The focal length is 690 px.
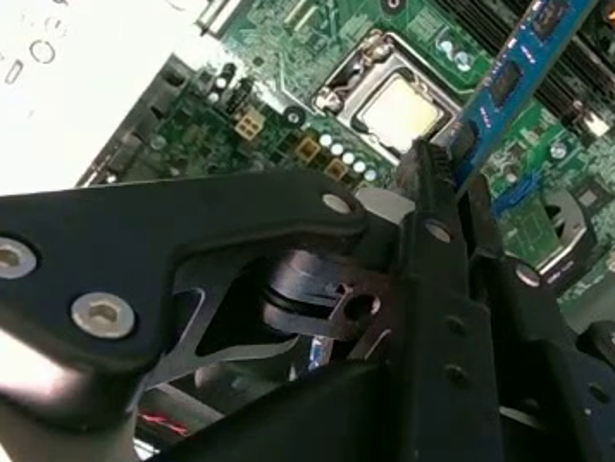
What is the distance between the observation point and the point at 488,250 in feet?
0.426

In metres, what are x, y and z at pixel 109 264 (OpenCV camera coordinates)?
(-0.024, 0.004, 0.086)

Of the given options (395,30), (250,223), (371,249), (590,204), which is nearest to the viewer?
(250,223)

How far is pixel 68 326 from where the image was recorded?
7.6 cm

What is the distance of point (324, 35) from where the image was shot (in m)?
0.322

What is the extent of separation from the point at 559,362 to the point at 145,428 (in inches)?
7.41

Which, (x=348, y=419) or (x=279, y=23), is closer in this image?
(x=348, y=419)

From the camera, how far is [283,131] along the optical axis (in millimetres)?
349

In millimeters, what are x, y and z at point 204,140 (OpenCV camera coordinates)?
(-51, -46, 355)

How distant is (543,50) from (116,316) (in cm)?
11.0

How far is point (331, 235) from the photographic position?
4.42 inches

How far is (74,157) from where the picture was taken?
0.683 ft

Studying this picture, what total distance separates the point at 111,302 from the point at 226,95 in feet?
0.895

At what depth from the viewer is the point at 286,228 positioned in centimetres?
10.7

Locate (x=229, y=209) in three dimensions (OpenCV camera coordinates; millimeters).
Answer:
(-11, -3, 104)

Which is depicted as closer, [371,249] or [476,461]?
[476,461]

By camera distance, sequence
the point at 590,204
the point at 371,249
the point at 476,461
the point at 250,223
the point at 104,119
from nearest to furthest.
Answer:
the point at 476,461 < the point at 250,223 < the point at 371,249 < the point at 104,119 < the point at 590,204

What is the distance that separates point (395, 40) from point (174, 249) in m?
0.249

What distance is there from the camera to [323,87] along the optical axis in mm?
331

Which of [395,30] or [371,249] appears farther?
[395,30]

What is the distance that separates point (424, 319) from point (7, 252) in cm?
5.3

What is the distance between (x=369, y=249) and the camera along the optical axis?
0.124 meters

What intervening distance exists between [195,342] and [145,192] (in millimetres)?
25
